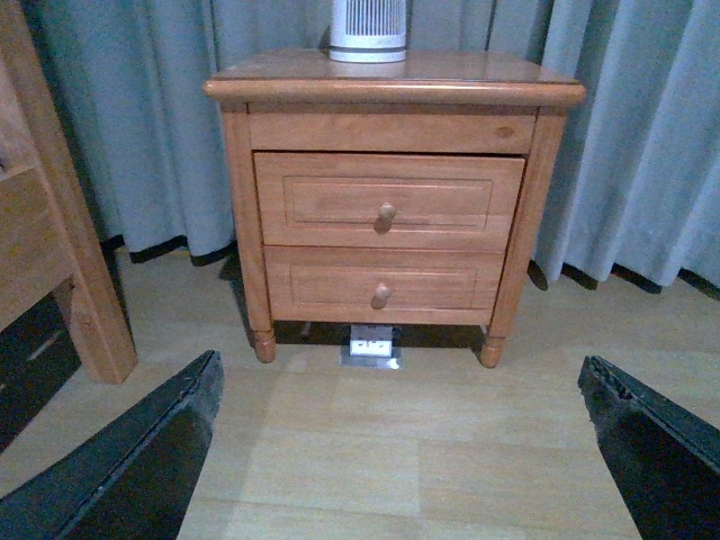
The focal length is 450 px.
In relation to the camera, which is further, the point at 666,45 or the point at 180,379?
the point at 666,45

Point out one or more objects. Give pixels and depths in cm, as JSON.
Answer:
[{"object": "plain wooden furniture post", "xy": [52, 213], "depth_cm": 58.5}]

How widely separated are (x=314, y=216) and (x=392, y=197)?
110 millimetres

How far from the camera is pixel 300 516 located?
591 millimetres

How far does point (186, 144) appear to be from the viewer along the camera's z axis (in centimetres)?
89.0

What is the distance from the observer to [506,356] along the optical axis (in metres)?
0.85

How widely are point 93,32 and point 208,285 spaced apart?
1.797 feet

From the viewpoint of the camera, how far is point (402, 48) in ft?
2.24

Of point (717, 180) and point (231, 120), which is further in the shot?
point (717, 180)

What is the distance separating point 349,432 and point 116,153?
28.10 inches

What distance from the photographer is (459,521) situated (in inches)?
23.06

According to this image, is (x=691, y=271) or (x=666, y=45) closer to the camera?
(x=666, y=45)

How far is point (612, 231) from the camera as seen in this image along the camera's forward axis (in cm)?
92.1

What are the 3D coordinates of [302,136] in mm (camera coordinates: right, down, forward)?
(-72, -174, 558)

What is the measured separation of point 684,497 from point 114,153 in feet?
3.38

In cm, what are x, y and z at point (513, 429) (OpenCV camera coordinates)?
(24.4, 24.2, 70.8)

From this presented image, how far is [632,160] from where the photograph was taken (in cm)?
84.2

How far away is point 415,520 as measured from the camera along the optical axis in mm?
587
